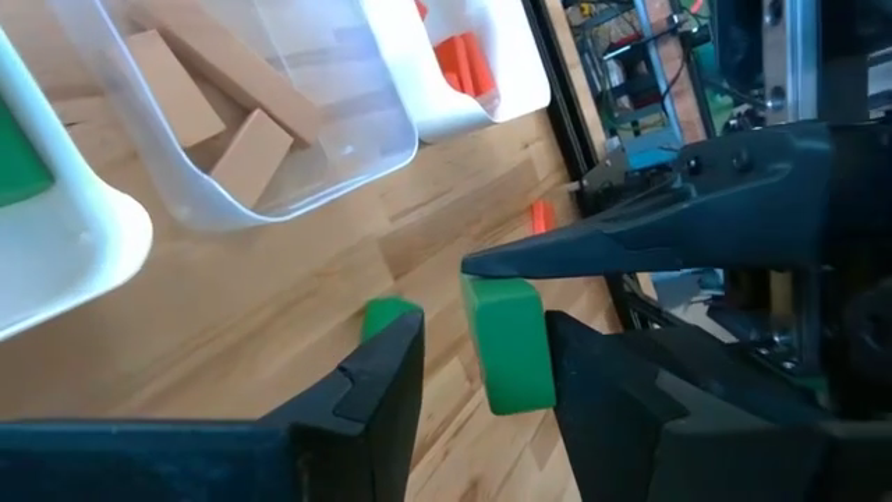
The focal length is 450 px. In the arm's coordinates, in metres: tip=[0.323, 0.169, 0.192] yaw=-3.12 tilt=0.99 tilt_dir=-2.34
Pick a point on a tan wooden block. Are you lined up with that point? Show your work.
Tan wooden block: at (193, 119)
Going straight down, the gripper lands at: (188, 364)
Error right in the image ≈ -0.024 m
Error up in the image ≈ 0.134 m
Image right, in the arm's axes = (cos(yaw), sin(yaw)) = (cos(-3.12), sin(-3.12)) = (-1.000, -0.022)
Image up, in the arm's axes = (-sin(yaw), cos(yaw)) = (0.022, -1.000)
Move = error right × image right + error up × image up = -0.024 × (-1.000, -0.022) + 0.134 × (0.022, -1.000) = (0.027, -0.133) m
Target = tip + move = (0.323, 0.169) + (0.027, -0.133) = (0.350, 0.036) m
Length of the move = √(0.027² + (-0.133)²) = 0.136 m
Lined up (within 0.02 m)? 0.136 ≥ 0.02, so no
